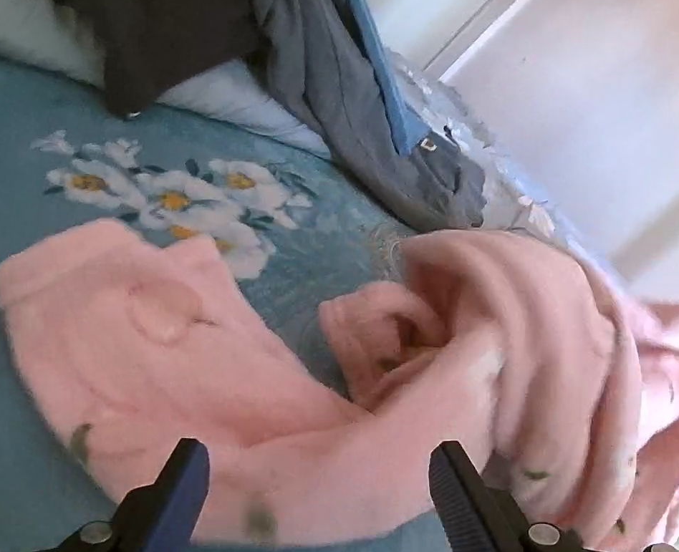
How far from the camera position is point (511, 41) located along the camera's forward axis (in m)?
2.867

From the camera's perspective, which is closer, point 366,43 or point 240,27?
point 240,27

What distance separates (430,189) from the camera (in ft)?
1.703

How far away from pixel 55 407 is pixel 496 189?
2.234ft

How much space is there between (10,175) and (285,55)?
10.30 inches

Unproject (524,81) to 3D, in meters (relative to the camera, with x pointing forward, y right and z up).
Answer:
(2.728, 1.320, 1.417)

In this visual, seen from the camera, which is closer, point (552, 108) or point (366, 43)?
point (366, 43)

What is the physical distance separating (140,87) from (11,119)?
0.107 meters

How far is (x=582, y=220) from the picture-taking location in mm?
2219

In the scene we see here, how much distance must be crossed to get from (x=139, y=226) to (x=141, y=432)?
149 mm

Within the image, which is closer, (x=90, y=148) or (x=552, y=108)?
(x=90, y=148)

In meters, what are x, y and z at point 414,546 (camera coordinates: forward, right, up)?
(0.216, 0.046, -0.154)

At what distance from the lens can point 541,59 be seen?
2.632 m

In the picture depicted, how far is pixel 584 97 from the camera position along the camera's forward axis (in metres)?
2.329

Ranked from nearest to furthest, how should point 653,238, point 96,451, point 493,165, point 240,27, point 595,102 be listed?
point 96,451 < point 240,27 < point 493,165 < point 653,238 < point 595,102

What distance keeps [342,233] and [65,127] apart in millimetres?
255

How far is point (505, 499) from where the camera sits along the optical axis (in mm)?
80

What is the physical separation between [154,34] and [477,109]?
316.7 cm

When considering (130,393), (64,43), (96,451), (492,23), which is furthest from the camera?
(492,23)

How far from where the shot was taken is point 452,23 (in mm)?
1692

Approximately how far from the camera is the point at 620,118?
2.108 meters

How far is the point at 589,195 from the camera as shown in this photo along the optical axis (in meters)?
2.216

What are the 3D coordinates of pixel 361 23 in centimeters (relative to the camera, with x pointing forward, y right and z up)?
(43.2, 2.8, 28.2)
